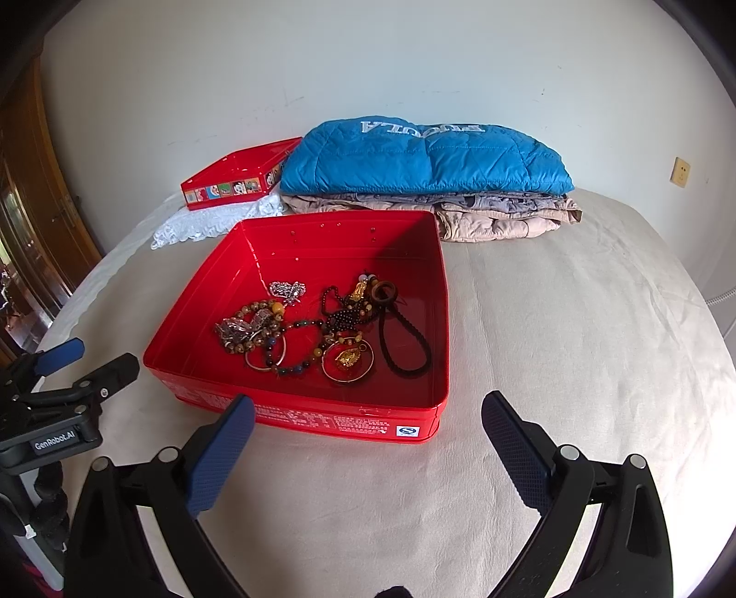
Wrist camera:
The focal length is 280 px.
- foreground pick, the open red tin at (x=322, y=421) vs the folded blue quilted jacket at (x=423, y=157): the open red tin
- camera-nearest of the point at (x=307, y=493) and the point at (x=383, y=279): the point at (x=307, y=493)
- z offset the point at (x=379, y=205) from the point at (x=579, y=334): 159 mm
- viewer distance to the point at (x=536, y=160): 329 mm
- range to the point at (x=301, y=280): 338 mm
- measured depth of the point at (x=428, y=206): 388 mm
- distance the point at (x=383, y=279) to the open red tin at (x=322, y=421): 189 mm
